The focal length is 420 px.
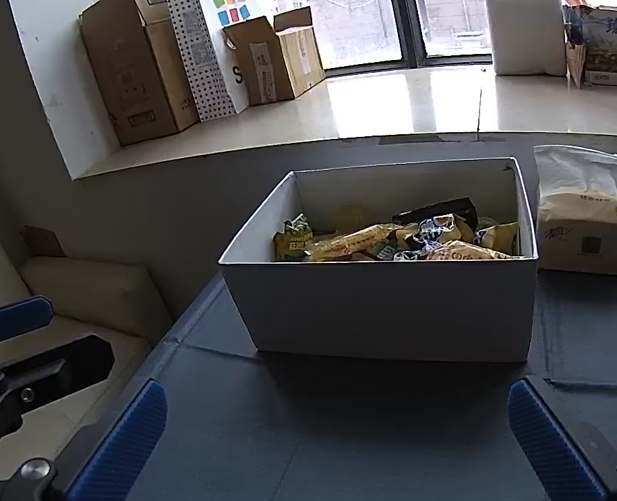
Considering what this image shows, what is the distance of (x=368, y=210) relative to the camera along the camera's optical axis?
535mm

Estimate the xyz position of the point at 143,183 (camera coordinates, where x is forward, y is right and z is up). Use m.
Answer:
(0.809, -0.344, 0.139)

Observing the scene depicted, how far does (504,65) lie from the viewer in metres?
0.741

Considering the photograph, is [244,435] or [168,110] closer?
[244,435]

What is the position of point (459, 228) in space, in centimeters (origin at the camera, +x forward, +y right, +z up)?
(39.4, 15.0, 2.3)

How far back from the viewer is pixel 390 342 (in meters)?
0.378

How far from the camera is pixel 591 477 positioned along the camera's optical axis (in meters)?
0.060

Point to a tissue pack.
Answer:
[591, 234]

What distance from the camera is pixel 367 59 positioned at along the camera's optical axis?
105.7 centimetres

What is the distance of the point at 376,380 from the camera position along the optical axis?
376 mm

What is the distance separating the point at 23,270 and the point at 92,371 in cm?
136.1

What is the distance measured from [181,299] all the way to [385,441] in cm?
76.6

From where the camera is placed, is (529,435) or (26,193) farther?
(26,193)

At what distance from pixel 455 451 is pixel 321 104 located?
0.706 m

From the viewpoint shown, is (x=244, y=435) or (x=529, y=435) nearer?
(x=529, y=435)

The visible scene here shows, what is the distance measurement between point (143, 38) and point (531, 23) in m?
0.838

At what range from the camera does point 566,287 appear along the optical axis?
400 millimetres

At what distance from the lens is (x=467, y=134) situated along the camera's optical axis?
1.677 ft
